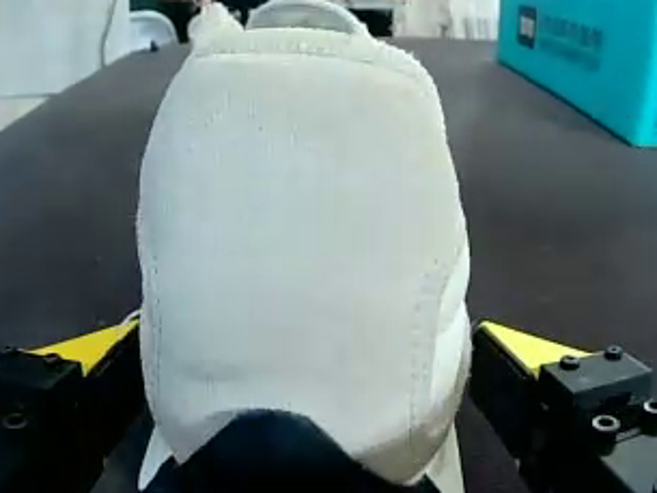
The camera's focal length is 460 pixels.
(1) Of point 3,252 and point 59,313, which one is farther from the camera?
Solution: point 3,252
(2) Which object, point 472,9 or point 509,459, has more distance to the camera?
Solution: point 472,9
(3) Is point 70,35 less than 30 centimeters out from the lens? Write 1 for yes and 0 for no.
Solution: 0
(4) Which is at a greater distance from the camera, point 244,343 or point 574,289?
Solution: point 574,289
(5) Based on this photo, what's the distance between point 472,9 and point 70,35?
Solution: 93.6 centimeters
